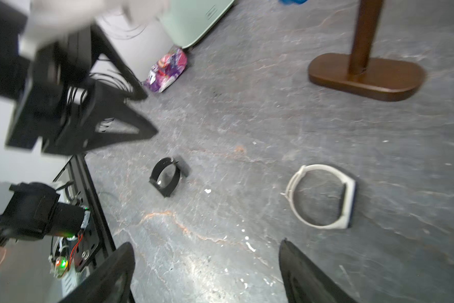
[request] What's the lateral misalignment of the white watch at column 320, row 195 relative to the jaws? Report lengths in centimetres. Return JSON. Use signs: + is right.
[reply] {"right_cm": 13.1}
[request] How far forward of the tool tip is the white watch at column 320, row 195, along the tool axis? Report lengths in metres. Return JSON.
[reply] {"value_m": 0.097}
